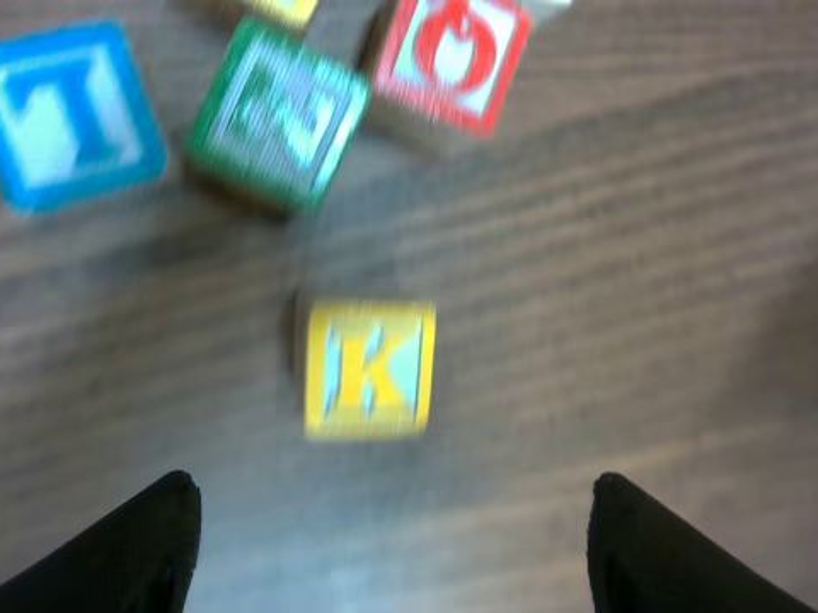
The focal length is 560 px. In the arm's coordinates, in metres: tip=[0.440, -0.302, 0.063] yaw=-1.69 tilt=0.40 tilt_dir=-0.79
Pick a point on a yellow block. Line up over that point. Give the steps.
Yellow block: pixel (368, 338)
Going straight down, the gripper lands at: (344, 433)
Offset right in the picture ≈ 0.005 m
Offset up in the picture ≈ 0.022 m
Picture right, in the arm's axes = (cos(yaw), sin(yaw)) = (cos(-1.69), sin(-1.69)) = (-0.119, -0.993)
Picture up, in the arm's axes = (-sin(yaw), cos(yaw)) = (0.993, -0.119)
Move = offset right × picture right + offset up × picture up = 0.005 × (-0.119, -0.993) + 0.022 × (0.993, -0.119) = (0.021, -0.008) m
Goal = tip + move = (0.440, -0.302) + (0.021, -0.008) = (0.461, -0.310) m
Distance to move = √(0.021² + (-0.008)²) = 0.022 m
Lined up before moving (within 0.02 m)? 0.022 ≥ 0.02, so no
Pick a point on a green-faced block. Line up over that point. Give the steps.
Green-faced block: pixel (288, 99)
Going straight down, the gripper lands at: (344, 433)
Offset right in the picture ≈ -0.012 m
Offset up in the picture ≈ 0.073 m
Picture right, in the arm's axes = (cos(yaw), sin(yaw)) = (cos(-1.69), sin(-1.69)) = (-0.119, -0.993)
Picture up, in the arm's axes = (-sin(yaw), cos(yaw)) = (0.993, -0.119)
Move = offset right × picture right + offset up × picture up = -0.012 × (-0.119, -0.993) + 0.073 × (0.993, -0.119) = (0.074, 0.003) m
Goal = tip + move = (0.440, -0.302) + (0.074, 0.003) = (0.514, -0.299) m
Distance to move = √(0.074² + 0.003²) = 0.074 m
Lined up before moving (within 0.02 m)? 0.074 ≥ 0.02, so no
